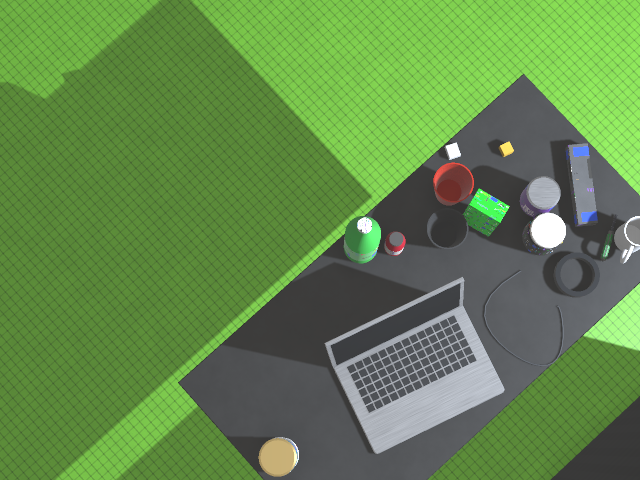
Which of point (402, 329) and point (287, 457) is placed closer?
point (287, 457)

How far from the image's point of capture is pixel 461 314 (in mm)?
2972

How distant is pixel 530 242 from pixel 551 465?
109.1 cm

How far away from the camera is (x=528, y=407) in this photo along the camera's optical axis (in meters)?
3.822

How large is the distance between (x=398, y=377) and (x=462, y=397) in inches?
5.76

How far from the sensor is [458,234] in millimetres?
2990

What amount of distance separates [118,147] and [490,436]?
1.360 metres

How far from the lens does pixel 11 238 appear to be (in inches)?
153.44

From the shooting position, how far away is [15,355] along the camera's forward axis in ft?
12.620

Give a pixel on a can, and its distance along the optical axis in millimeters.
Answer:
(278, 457), 2612 millimeters

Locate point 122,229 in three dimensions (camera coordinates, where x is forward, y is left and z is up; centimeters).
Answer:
(390.1, 57.3, 3.0)

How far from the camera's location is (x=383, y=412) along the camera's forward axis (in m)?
2.940

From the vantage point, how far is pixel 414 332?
2966 mm

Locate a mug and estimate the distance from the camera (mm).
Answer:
(628, 238), 3004 mm

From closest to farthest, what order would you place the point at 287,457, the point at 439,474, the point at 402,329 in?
1. the point at 287,457
2. the point at 402,329
3. the point at 439,474

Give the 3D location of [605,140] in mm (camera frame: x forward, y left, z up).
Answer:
(3937, -836, 291)

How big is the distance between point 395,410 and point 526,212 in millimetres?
529

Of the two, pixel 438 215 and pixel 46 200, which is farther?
pixel 46 200

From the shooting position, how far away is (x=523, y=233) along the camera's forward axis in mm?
2987
